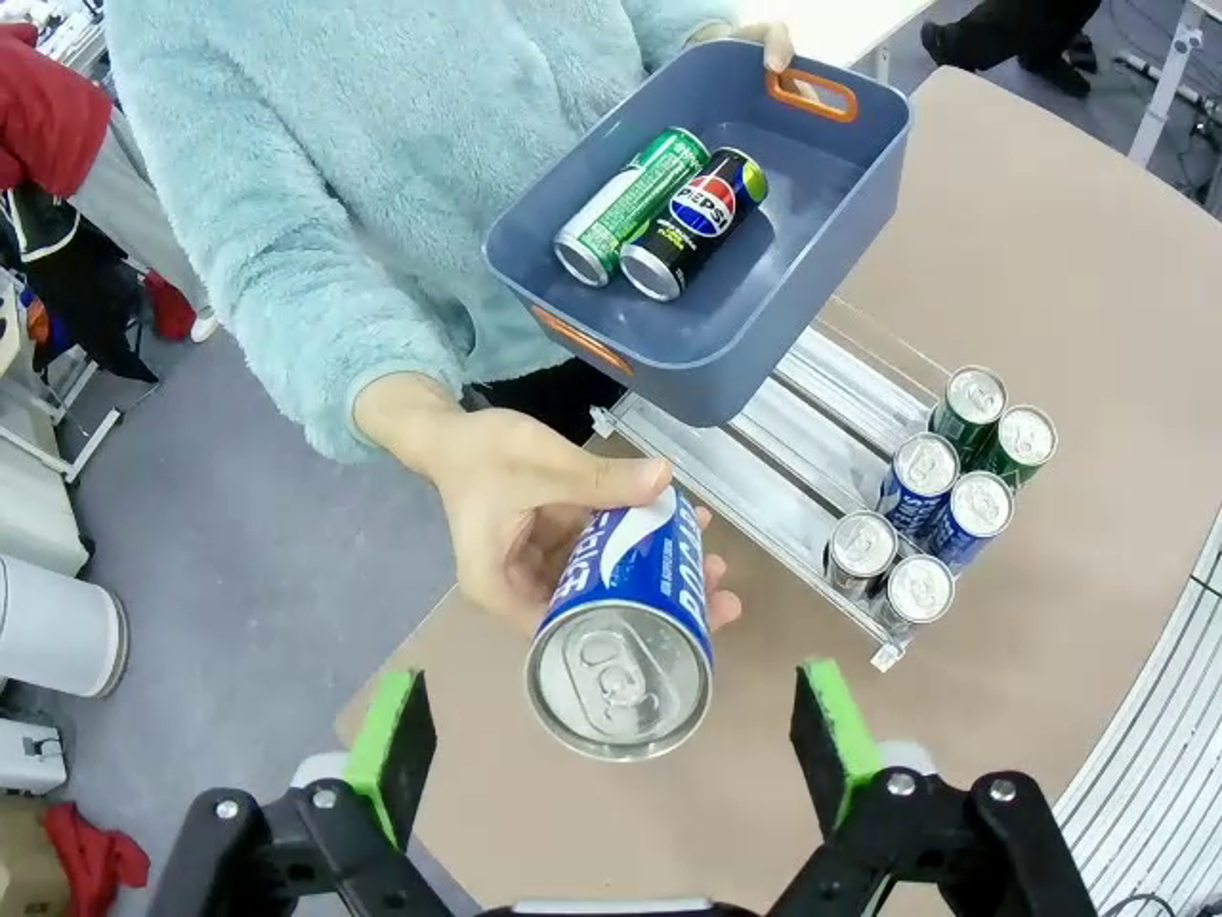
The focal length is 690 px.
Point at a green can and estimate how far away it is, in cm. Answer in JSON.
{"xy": [969, 409], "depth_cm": 49.5}
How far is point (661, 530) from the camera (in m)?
0.256
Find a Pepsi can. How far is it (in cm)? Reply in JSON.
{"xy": [715, 201], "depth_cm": 44.6}
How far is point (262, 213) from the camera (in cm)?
41.1
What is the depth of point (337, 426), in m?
0.366
